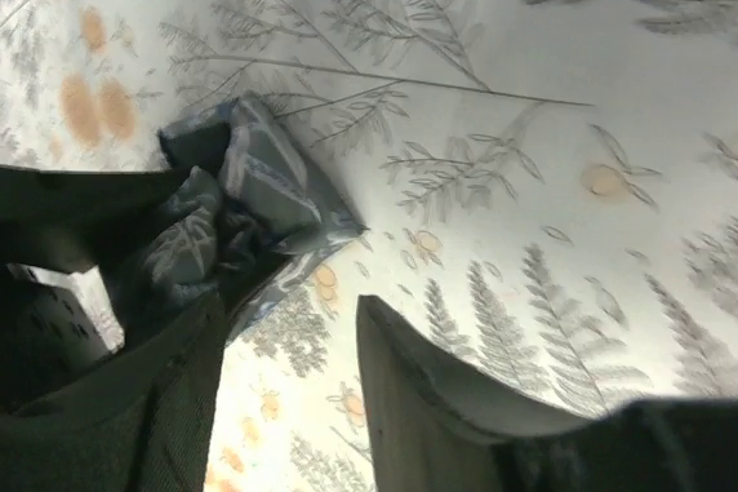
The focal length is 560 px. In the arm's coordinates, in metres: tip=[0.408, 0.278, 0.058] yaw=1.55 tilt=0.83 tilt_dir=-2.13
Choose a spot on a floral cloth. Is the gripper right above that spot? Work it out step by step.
Floral cloth: at (548, 83)
Where the gripper would land: (402, 238)
Gap right in the picture ≈ 0.037 m
Gap up in the picture ≈ 0.056 m
Picture right, in the arm's axes = (cos(yaw), sin(yaw)) = (cos(1.55), sin(1.55)) = (0.021, 1.000)
Picture up, in the arm's axes = (-sin(yaw), cos(yaw)) = (-1.000, 0.021)
Move = gap right * picture right + gap up * picture up = 0.037 * (0.021, 1.000) + 0.056 * (-1.000, 0.021) = (-0.055, 0.038) m
New position = tip + move = (0.408, 0.278) + (-0.055, 0.038) = (0.353, 0.316) m
Distance to move = sqrt((-0.055)^2 + 0.038^2) = 0.067 m
Lined up (within 0.02 m)? 0.067 >= 0.02, so no
